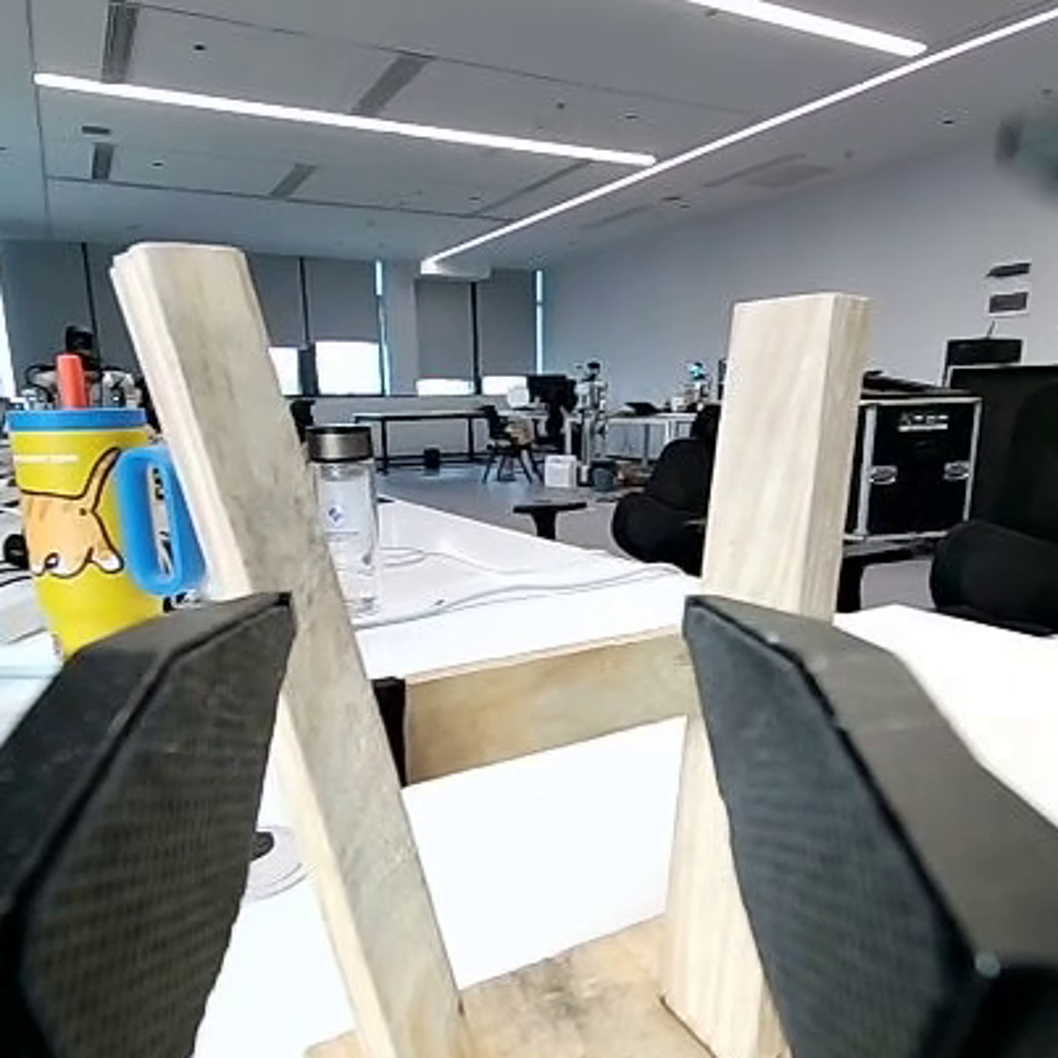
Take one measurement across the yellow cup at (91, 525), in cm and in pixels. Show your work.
True size ≈ 7.9 cm
Opposite edges: (24, 535), (149, 517)
Apparent size = √((149 − 24)² + (535 − 517)²) = 126 px
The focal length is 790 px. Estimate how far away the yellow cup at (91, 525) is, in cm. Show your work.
Depth = focal length × true size ÷ apparent size = 790 × 7.9 ÷ 126 = 49.5 cm
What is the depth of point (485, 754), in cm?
18.8
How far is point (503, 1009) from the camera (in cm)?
24.2
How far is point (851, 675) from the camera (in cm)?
7.1
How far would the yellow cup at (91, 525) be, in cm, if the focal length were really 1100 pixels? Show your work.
Depth = focal length × true size ÷ apparent size = 1100 × 7.9 ÷ 126 = 69.0 cm
